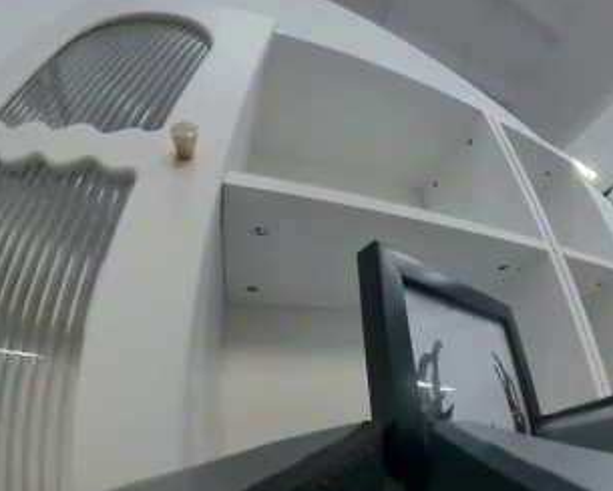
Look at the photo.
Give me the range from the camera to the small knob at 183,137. 0.20 m
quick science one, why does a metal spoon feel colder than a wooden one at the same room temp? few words metal conducts heat away faster
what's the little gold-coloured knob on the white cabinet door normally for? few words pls pulling the door open
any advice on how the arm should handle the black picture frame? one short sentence Grip it gently by the frame's edge and avoid pressing on the front panel.
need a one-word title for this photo Shelving
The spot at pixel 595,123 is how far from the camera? 3.19 m
